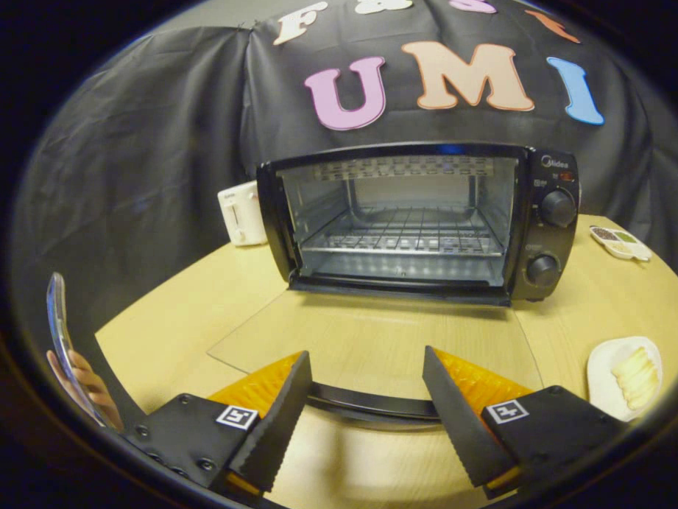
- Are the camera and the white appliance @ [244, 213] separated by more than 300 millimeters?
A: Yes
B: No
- A: Yes
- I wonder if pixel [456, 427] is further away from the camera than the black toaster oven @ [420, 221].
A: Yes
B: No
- B: No
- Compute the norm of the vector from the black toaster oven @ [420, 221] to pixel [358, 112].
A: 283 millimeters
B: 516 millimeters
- B: 516 millimeters
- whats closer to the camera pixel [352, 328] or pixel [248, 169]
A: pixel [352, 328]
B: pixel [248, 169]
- A: pixel [352, 328]
